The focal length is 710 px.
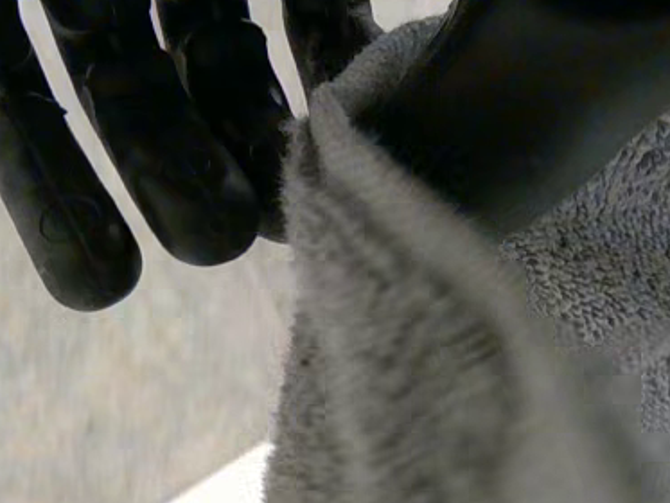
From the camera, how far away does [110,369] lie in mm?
634

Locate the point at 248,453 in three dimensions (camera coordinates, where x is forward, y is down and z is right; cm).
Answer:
(69.0, 20.2, -8.6)

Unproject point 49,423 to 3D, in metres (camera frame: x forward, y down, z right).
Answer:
(0.601, 0.151, -0.252)

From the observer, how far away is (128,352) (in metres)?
0.644

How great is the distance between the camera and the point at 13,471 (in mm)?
582

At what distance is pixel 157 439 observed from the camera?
2.131 ft

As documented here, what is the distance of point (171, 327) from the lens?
668mm

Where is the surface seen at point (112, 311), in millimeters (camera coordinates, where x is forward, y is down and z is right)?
(640, 56, -206)

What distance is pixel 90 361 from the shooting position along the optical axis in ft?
2.053

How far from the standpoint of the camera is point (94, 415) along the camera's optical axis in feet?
2.039

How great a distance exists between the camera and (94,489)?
0.615m

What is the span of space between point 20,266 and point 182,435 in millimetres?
217

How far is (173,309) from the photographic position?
2.202 ft

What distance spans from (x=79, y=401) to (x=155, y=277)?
134 millimetres
